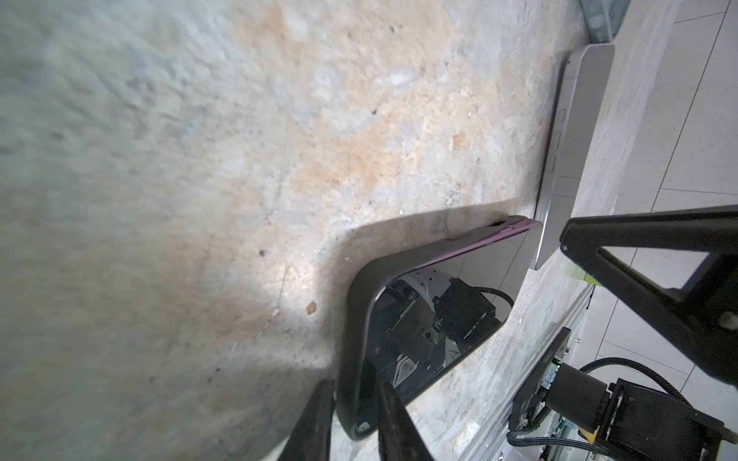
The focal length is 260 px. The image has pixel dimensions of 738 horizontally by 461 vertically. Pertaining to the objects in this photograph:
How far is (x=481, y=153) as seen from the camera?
124mm

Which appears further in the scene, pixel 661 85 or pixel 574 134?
pixel 661 85

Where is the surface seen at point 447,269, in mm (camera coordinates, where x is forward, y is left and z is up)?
(108, -38, -9)

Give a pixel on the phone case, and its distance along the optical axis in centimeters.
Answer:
(356, 319), 8.7 centimeters

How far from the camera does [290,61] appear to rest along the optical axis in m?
0.060

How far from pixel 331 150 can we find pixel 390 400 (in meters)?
0.073

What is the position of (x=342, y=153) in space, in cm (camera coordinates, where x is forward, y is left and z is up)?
(7.5, 0.4, 2.5)

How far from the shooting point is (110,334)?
51 millimetres

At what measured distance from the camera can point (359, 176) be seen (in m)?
0.081

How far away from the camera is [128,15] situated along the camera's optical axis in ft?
0.139

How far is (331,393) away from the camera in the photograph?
0.283ft

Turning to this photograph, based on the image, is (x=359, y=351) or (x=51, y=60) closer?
(x=51, y=60)

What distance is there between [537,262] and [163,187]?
9.71 inches

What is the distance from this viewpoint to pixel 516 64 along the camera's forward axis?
0.124 metres

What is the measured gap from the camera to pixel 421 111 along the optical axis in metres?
0.091

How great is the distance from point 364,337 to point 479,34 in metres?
0.116

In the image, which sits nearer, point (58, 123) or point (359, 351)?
point (58, 123)
